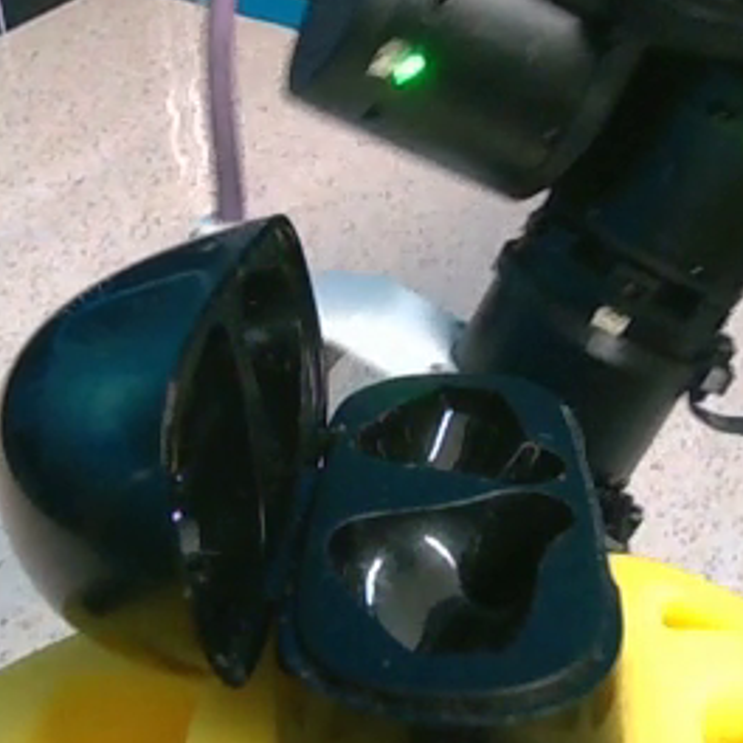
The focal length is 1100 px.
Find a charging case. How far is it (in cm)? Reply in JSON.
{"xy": [409, 536], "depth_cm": 7.1}
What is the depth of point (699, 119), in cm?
24.0
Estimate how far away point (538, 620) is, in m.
0.06
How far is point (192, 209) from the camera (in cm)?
62.1
